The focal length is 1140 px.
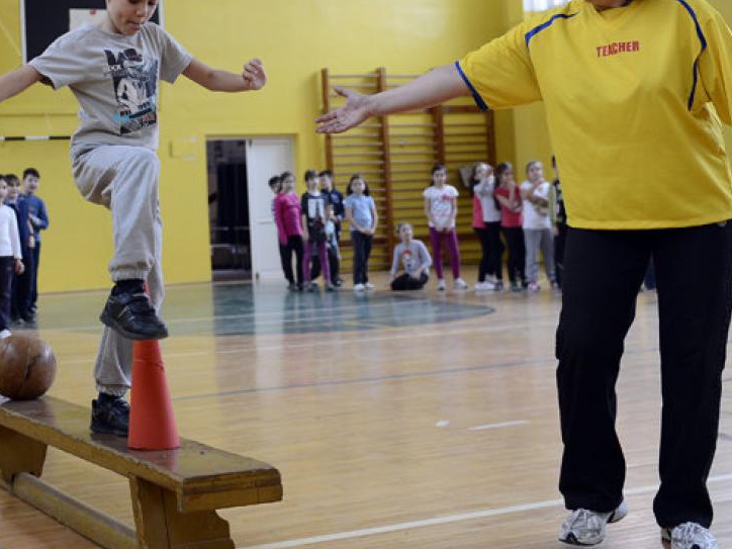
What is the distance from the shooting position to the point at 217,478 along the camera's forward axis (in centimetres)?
267

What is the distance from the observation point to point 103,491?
3.95 metres

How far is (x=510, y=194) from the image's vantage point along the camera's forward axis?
13251 mm

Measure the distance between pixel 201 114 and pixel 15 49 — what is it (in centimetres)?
291

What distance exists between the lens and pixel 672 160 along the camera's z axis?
2.83 meters

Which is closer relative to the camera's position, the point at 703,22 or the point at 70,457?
the point at 703,22

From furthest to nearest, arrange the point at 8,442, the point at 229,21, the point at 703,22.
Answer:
the point at 229,21, the point at 8,442, the point at 703,22

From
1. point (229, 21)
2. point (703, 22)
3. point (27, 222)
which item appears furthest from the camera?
point (229, 21)

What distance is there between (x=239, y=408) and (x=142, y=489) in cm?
280

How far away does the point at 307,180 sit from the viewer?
569 inches

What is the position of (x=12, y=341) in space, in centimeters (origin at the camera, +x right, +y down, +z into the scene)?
(-131, 25, 418)

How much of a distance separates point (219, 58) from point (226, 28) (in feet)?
1.51

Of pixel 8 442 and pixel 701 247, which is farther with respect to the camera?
pixel 8 442

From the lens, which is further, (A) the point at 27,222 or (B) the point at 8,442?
(A) the point at 27,222

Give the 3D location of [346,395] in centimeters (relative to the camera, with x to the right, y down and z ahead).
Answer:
(-10, 63, 596)

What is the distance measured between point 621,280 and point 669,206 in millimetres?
235

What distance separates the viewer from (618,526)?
10.6 ft

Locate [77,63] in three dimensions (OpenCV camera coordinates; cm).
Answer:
(-83, -61, 325)

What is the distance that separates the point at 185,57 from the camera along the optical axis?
359 centimetres

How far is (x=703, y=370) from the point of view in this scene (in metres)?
2.92

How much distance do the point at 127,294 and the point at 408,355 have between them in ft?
15.0

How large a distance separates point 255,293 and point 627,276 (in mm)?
11771

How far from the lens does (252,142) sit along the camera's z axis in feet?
58.3
